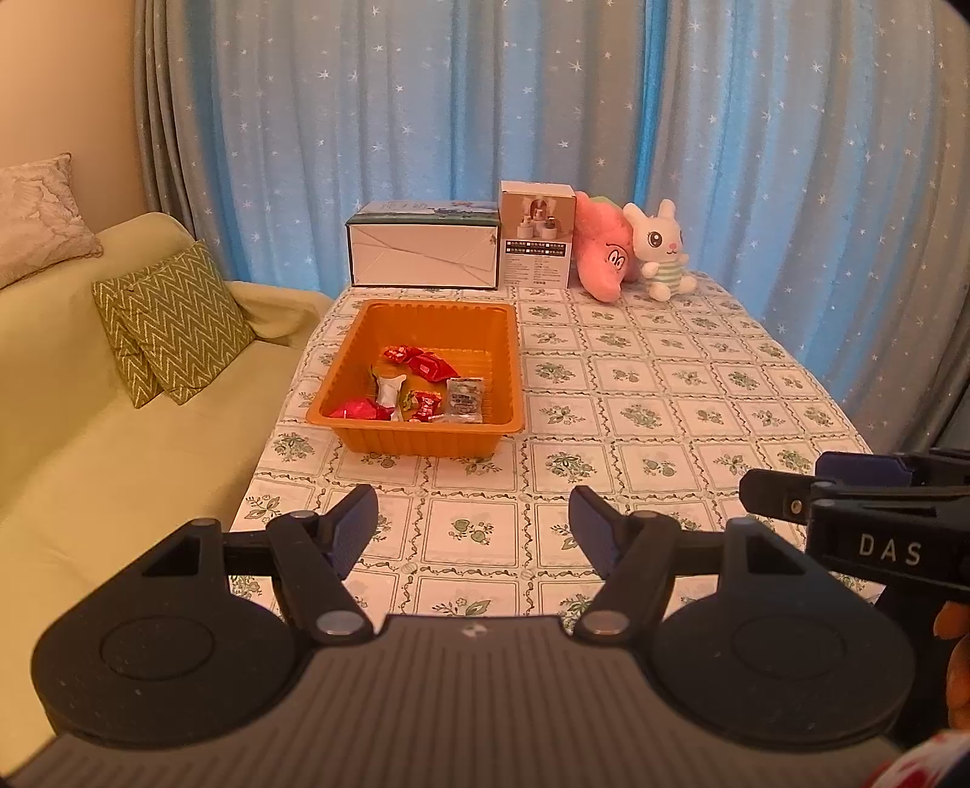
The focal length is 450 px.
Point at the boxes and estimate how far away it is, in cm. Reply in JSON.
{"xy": [424, 254], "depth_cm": 78.6}
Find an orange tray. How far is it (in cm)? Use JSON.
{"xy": [419, 446], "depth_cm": 46.0}
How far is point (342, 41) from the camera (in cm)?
88.6
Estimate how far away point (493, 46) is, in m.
0.842
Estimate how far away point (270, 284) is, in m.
1.385
